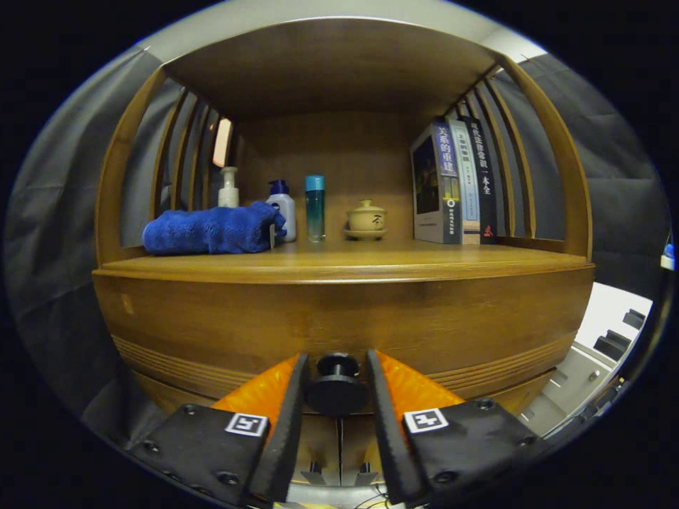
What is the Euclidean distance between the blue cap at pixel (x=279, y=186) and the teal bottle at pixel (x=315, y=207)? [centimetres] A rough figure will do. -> 10 cm
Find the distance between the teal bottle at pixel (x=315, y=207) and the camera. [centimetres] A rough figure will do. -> 44 cm
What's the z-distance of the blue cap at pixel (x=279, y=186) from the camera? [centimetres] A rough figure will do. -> 45 cm
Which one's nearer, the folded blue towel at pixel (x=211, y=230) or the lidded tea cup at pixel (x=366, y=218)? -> the folded blue towel
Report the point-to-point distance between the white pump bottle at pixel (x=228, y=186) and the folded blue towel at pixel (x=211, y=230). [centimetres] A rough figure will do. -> 26 cm
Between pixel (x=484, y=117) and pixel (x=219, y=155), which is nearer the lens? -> pixel (x=484, y=117)
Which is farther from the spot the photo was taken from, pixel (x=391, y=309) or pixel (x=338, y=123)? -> pixel (x=338, y=123)
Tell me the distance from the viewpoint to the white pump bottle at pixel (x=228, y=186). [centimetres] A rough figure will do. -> 44 cm
